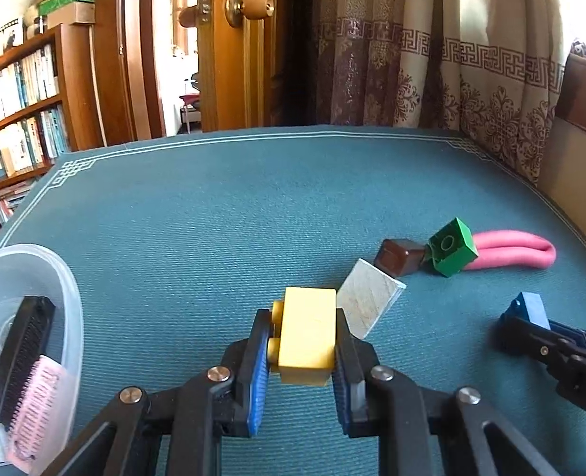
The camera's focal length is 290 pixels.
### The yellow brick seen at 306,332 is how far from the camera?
Around 9.7 cm

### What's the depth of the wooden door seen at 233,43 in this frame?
Around 45.1 cm

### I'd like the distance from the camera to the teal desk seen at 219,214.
Around 25.7 cm

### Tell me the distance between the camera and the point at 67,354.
Around 10.4 cm

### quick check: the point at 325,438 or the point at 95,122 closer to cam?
The point at 325,438

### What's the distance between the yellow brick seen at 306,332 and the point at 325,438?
Around 6.7 cm

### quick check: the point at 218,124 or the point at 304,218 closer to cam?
The point at 304,218

